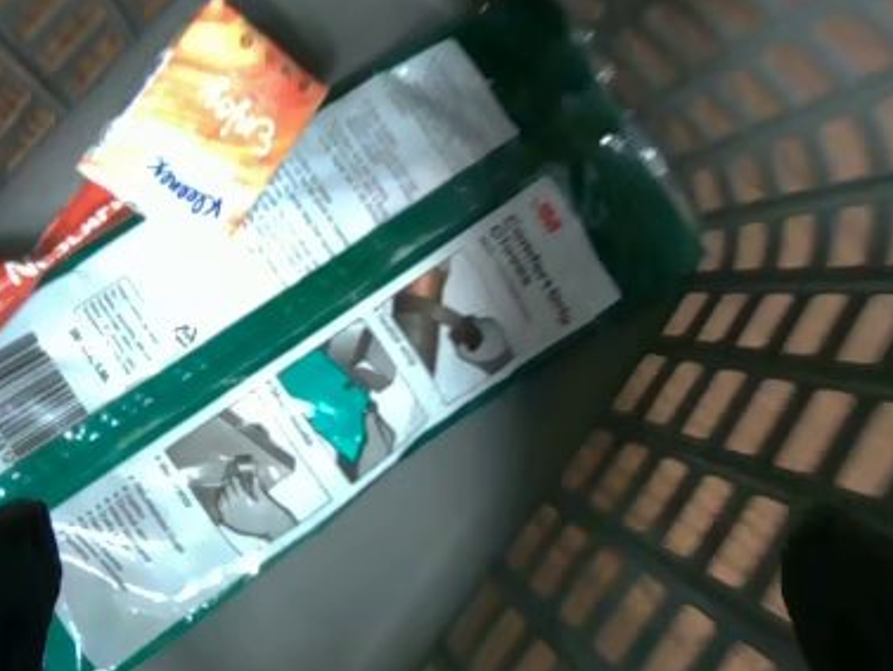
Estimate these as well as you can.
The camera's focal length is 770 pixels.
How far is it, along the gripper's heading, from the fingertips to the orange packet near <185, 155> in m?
The orange packet near <185, 155> is 0.173m ahead.
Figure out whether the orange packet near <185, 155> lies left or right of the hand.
The orange packet near <185, 155>? left.
